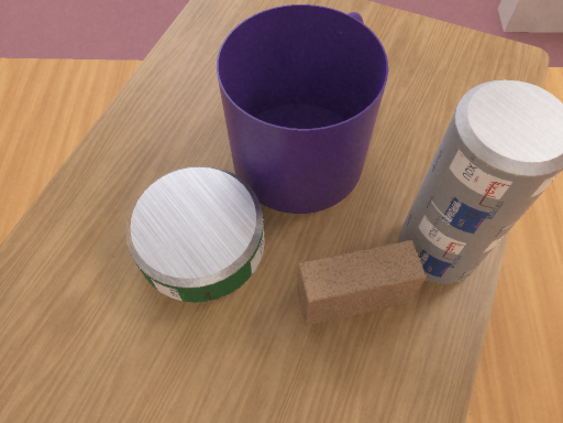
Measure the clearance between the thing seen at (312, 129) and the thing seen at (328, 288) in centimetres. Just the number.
5.3

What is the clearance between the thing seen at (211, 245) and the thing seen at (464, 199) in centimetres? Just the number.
8.9

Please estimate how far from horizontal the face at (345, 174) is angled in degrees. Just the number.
89

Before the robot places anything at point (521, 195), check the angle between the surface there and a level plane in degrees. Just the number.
90

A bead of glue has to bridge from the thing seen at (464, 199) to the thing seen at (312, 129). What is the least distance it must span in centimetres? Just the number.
4.2

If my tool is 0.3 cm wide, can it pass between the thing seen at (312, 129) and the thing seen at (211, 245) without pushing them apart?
yes

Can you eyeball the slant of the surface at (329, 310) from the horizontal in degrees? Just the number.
90

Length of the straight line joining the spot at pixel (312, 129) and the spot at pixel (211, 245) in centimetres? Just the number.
9.2

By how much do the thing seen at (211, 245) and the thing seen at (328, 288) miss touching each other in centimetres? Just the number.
2.9

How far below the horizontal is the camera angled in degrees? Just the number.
61

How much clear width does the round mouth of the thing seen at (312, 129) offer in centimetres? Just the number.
9.7

